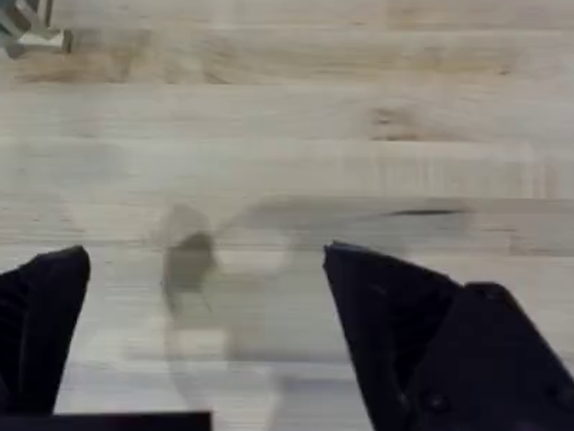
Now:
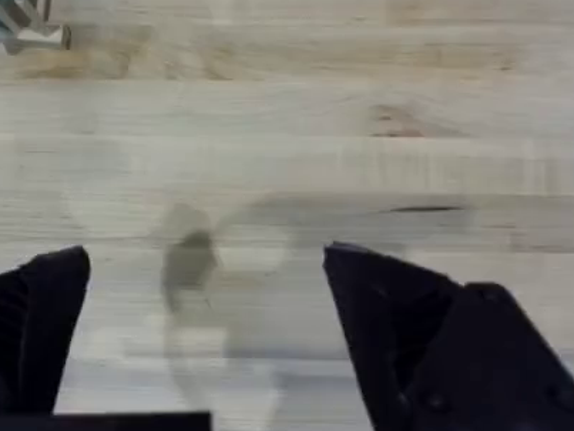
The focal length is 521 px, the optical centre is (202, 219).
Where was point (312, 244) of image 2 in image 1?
[313, 247]
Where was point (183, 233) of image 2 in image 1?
[182, 236]
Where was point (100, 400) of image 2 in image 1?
[100, 403]
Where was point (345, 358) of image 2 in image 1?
[346, 361]
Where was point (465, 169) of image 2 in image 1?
[464, 172]
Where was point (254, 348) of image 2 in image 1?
[254, 351]
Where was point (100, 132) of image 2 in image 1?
[101, 135]
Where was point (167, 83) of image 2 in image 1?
[167, 87]
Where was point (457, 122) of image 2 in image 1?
[457, 125]
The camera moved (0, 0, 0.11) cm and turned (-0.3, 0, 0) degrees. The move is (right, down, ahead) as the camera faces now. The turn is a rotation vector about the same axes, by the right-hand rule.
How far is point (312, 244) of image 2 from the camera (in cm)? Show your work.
Match in image 1: (313, 247)
Lens distortion: small
With the camera's turn undone = (313, 247) rotated by (0.3, 0, 0) degrees = (313, 244)
Parallax in x = 313 - 312 = 1 px, too small to triangulate
Depth by eye ~ 42.0 cm
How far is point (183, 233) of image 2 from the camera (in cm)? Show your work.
Match in image 1: (182, 236)
Lens distortion: small
With the camera's turn undone = (182, 236) rotated by (0.3, 0, 0) degrees = (182, 233)
Parallax in x = 182 - 183 = -1 px, too small to triangulate
Depth by eye ~ 42.4 cm
